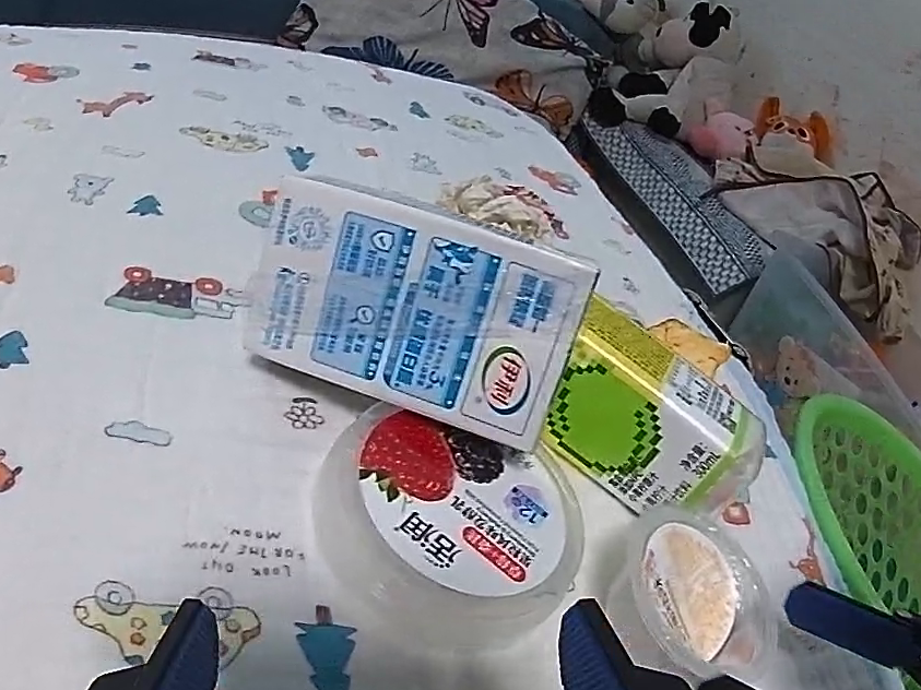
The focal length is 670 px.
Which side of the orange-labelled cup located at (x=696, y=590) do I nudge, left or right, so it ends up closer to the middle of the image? right
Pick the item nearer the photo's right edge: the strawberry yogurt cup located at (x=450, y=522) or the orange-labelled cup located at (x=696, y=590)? the orange-labelled cup
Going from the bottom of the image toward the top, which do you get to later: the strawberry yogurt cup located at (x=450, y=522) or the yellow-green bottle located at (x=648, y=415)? the yellow-green bottle
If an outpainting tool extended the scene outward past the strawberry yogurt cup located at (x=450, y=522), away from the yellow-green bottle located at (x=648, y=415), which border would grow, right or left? left
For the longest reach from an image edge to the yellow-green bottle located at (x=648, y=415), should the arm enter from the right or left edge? left
